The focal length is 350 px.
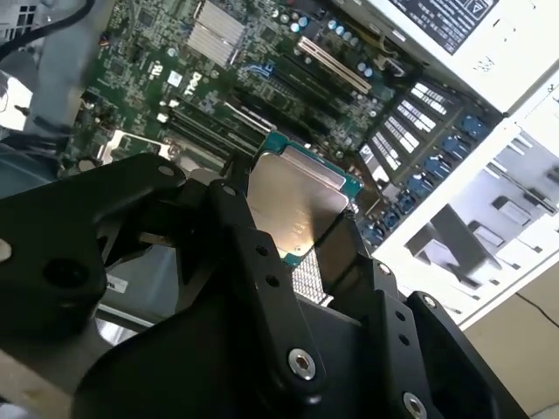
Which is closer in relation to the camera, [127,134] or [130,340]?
[130,340]

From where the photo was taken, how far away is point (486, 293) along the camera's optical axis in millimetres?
566

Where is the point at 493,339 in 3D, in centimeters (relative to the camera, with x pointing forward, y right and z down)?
(192.4, 121.1, 73.4)

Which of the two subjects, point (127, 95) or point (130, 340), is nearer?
point (130, 340)

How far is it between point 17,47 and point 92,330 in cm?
34.1

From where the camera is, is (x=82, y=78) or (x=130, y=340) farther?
(x=82, y=78)

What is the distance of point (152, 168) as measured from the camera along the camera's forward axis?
10.2cm

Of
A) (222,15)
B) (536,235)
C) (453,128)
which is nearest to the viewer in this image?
(453,128)

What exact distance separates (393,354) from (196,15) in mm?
345

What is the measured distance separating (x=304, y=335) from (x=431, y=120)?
28.4cm

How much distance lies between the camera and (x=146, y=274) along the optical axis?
1.287 ft

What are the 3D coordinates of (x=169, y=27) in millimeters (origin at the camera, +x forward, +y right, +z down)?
(335, -107, -178)

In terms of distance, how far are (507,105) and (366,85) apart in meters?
0.147

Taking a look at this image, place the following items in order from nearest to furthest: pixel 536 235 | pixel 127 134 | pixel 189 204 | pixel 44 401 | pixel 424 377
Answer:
pixel 44 401, pixel 424 377, pixel 189 204, pixel 127 134, pixel 536 235

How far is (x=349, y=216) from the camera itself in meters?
0.145

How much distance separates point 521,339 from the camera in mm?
1924

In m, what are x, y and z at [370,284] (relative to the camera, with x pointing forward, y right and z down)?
(0.108, 0.029, 0.024)

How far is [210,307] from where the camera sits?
0.248 ft

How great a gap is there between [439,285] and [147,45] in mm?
529

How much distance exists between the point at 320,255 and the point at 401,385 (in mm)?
81

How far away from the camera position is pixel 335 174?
13.7cm

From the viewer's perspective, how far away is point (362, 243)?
132 millimetres

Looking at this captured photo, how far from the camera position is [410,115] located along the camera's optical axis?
0.335 meters
